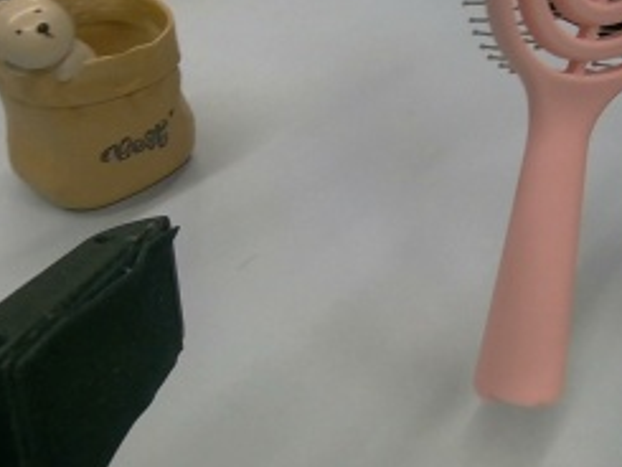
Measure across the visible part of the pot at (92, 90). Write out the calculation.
Physical size ≈ 7.6 cm
Opposite edges: (6, 112), (177, 46)
Size in the image = √((177 − 6)² + (112 − 46)²) = 183 px
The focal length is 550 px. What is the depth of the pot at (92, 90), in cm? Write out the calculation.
Distance = focal length × physical size ÷ size in the image = 550 × 7.6 ÷ 183 = 22.8 cm
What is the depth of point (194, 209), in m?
0.275
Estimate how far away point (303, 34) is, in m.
0.409
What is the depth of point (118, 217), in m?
0.266
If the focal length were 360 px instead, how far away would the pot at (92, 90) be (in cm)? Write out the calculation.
Distance = focal length × physical size ÷ size in the image = 360 × 7.6 ÷ 183 = 15.0 cm
